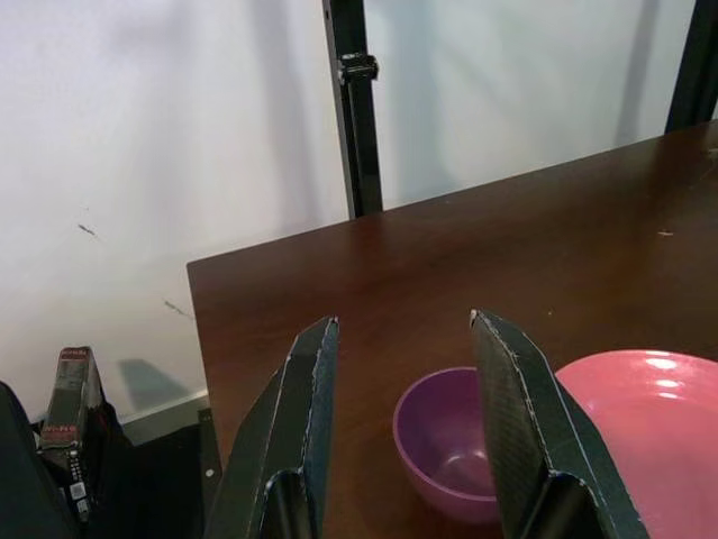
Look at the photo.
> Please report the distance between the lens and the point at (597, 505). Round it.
6 centimeters
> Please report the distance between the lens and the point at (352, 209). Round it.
83 centimeters
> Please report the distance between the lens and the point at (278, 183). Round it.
88 centimeters
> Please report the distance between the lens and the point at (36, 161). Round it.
72 centimeters
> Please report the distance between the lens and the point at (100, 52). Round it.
69 centimeters
